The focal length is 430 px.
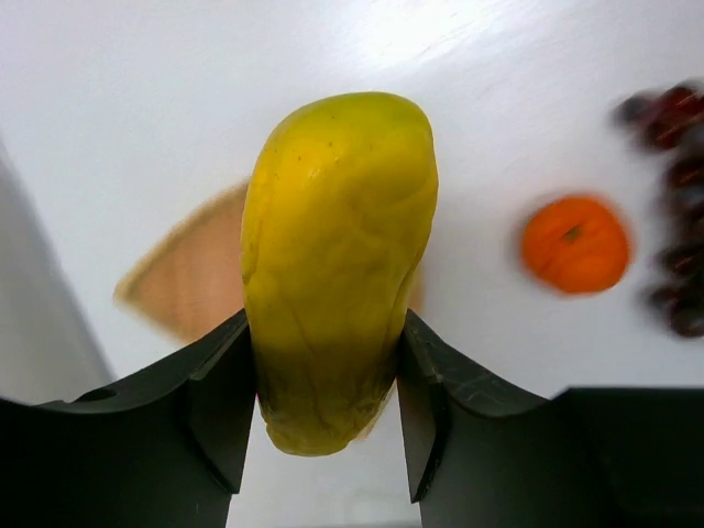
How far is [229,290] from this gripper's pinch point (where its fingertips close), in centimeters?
22.2

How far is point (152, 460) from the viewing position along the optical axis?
57 millimetres

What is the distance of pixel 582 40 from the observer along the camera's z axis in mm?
270

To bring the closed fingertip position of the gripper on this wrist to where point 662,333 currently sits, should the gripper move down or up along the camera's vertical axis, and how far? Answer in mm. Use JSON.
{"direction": "down", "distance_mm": 32}

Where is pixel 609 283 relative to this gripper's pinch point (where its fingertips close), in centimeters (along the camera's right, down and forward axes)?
(16.6, -0.8, 10.8)

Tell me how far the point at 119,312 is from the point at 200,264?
0.12m

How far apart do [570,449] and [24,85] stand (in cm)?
45.2

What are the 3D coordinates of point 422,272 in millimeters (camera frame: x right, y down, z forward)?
(62, 3, 337)

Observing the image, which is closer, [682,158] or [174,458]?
[174,458]

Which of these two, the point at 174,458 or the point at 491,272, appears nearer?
the point at 174,458

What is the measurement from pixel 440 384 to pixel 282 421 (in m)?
0.06

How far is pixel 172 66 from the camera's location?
0.32 metres

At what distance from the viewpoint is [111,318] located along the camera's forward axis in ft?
1.34

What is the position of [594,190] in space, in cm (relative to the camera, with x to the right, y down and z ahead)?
(17.4, -5.4, 29.6)

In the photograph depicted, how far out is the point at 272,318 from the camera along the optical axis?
0.10m

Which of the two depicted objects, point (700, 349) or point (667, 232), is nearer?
point (667, 232)

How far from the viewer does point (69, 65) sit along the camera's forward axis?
337mm

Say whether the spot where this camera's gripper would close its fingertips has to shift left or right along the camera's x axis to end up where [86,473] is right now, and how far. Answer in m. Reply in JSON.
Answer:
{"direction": "left", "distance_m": 0.024}

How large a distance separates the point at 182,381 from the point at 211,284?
0.913ft

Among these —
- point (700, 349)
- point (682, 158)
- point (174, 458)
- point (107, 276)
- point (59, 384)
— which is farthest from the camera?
point (59, 384)

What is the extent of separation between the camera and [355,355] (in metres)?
0.11

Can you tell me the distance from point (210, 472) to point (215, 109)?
0.996 ft

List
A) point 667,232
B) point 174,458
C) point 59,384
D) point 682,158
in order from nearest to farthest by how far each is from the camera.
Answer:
point 174,458
point 682,158
point 667,232
point 59,384

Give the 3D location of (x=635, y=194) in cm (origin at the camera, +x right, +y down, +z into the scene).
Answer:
(19.9, -5.1, 29.2)

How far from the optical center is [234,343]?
0.11 m

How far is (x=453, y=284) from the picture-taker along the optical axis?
33.6 centimetres

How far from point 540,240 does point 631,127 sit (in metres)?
0.10
